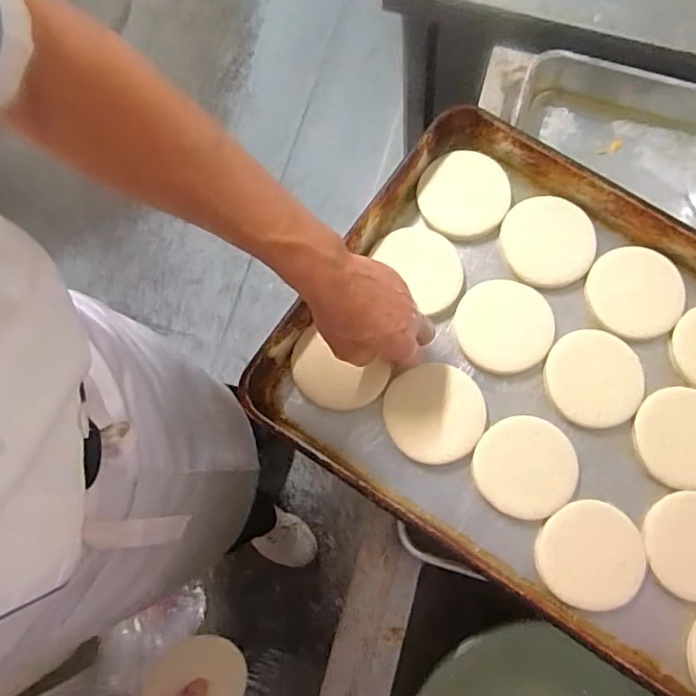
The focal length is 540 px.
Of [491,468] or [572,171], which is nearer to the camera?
[491,468]

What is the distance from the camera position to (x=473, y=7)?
0.72 meters

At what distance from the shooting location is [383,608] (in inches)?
21.51

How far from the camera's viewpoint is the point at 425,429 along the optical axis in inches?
20.66

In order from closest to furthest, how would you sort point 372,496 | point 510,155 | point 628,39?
point 372,496
point 510,155
point 628,39

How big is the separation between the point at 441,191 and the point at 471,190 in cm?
3.3

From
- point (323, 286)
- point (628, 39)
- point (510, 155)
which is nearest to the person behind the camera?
point (323, 286)

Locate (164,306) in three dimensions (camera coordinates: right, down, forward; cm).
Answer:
(-46.9, -9.8, 147.8)

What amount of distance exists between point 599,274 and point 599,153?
0.690 feet

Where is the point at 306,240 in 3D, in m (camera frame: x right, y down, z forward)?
(-0.029, -0.077, 0.412)

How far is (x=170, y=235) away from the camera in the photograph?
1631 millimetres

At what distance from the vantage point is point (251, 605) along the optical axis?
1287 mm

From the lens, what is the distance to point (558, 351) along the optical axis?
54.8 centimetres

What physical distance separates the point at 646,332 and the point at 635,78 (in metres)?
0.34

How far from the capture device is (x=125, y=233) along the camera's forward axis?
1599mm

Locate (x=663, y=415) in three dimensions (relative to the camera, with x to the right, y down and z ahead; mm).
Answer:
(323, 71, 517)

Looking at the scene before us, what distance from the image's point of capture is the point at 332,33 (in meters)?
1.73

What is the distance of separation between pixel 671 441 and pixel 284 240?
420 millimetres

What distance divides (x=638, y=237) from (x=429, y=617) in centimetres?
59.5

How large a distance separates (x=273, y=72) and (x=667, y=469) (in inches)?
67.38

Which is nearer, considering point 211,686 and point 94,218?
point 211,686

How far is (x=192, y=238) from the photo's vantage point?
1.63 m

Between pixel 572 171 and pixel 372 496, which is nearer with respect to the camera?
pixel 372 496
